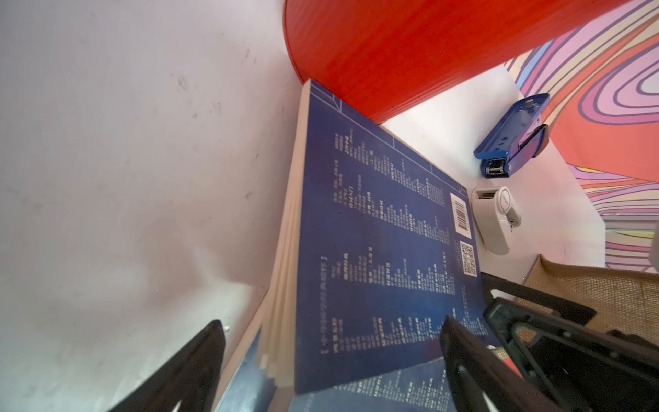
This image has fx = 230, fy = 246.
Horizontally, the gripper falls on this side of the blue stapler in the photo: left
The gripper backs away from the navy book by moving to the left.
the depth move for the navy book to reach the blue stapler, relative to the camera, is farther
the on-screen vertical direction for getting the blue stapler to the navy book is down
